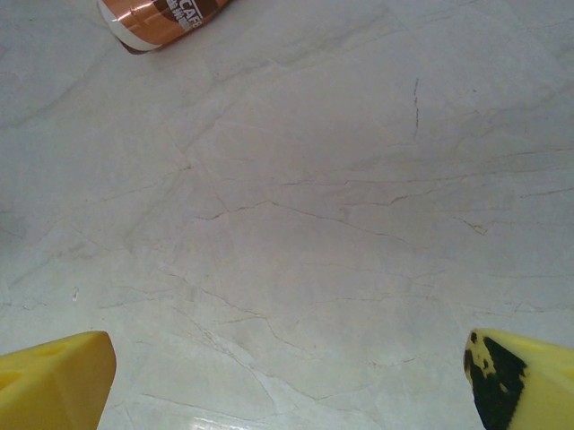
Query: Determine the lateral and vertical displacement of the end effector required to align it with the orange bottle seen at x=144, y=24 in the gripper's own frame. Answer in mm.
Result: The in-plane displacement from the gripper axis to the orange bottle seen at x=144, y=24 amounts to 120 millimetres to the left and 88 millimetres up.
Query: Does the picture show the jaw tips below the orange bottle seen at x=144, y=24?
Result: Yes.
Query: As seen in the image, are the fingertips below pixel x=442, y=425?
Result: No.
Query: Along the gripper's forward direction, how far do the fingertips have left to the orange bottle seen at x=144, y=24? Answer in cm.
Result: 26.9 centimetres from the fingertips.
